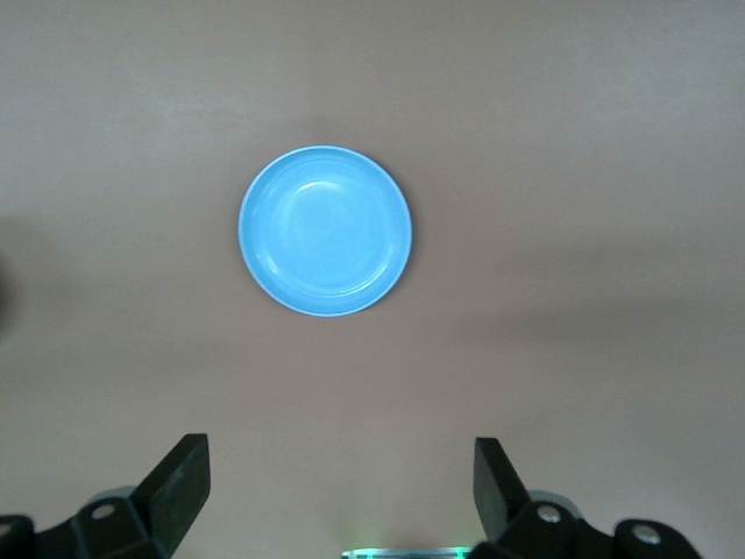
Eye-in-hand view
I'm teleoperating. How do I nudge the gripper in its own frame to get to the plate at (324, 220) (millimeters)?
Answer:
left by 47, up by 88, forward by 387
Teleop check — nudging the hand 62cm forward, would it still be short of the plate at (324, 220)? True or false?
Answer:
False
